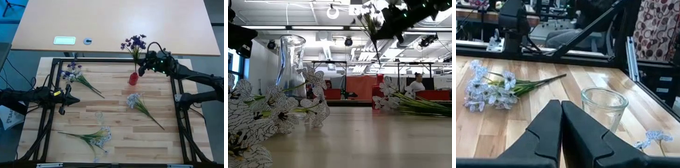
[request] From the camera's point of view, is the surface at (518,12) or the surface at (628,37) farther away?
[reply] the surface at (628,37)
[request] Depth-wise, the surface at (461,144) or the surface at (608,154): which comes first?
[reply] the surface at (608,154)
[request] whats closer to the camera the surface at (577,43) or the surface at (464,115)
[reply] the surface at (464,115)
